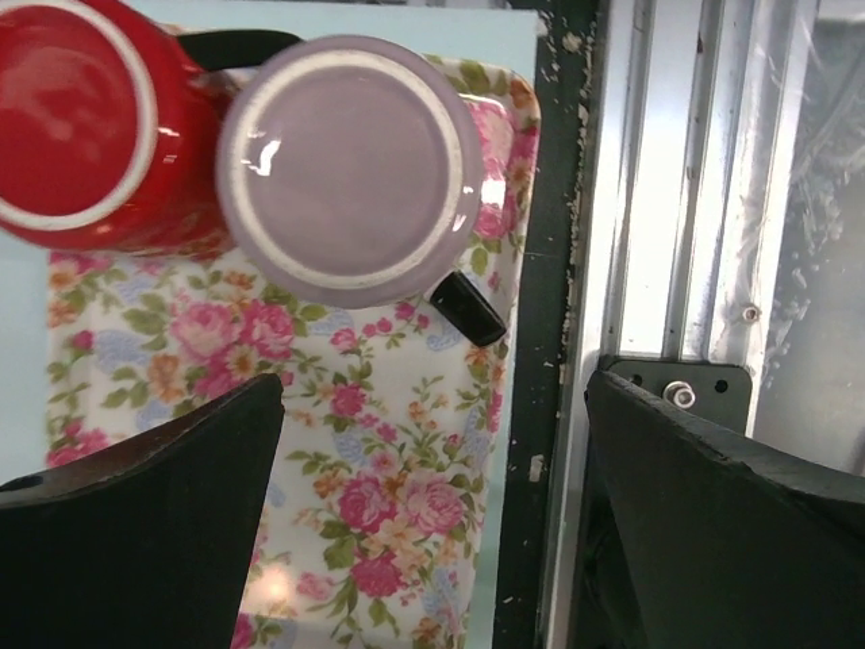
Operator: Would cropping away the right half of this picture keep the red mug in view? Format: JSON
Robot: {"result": "yes"}
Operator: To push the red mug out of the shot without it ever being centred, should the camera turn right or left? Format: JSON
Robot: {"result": "right"}
